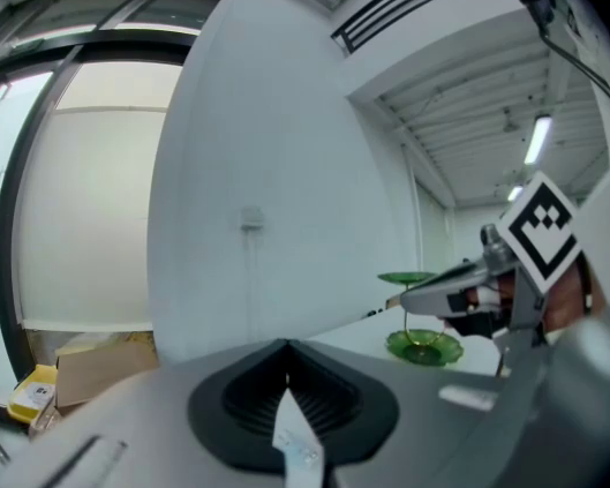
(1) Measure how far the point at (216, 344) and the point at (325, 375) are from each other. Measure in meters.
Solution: About 0.625 meters
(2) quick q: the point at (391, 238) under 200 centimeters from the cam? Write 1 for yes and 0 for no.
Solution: 1
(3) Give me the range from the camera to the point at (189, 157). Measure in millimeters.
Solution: About 512 millimeters
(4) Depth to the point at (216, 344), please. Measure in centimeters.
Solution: About 51.0 centimeters
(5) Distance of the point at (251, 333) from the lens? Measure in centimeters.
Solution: About 60.2 centimeters
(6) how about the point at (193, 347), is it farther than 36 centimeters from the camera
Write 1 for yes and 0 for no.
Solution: 1
